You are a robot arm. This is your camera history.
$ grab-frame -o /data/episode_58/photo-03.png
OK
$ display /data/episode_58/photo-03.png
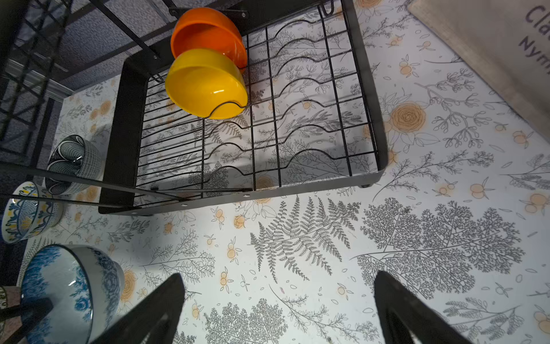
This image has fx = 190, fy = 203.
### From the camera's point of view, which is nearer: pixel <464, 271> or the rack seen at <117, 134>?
Pixel <464, 271> is nearer the lens.

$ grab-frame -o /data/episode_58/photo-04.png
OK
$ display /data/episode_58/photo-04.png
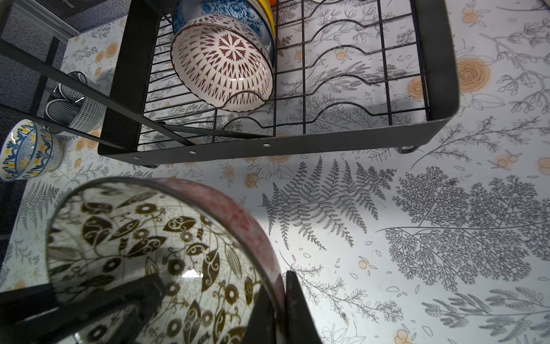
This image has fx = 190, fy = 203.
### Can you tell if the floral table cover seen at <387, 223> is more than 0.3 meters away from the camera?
no

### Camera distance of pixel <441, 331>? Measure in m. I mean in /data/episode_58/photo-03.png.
Depth: 0.062 meters.

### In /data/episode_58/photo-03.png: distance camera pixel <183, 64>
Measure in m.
Pixel <183, 64> sits about 0.232 meters away.

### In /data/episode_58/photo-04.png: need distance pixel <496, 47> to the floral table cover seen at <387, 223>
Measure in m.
I'd say 0.209 meters.

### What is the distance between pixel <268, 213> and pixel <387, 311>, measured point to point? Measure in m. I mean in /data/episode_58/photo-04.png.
approx 0.153 meters

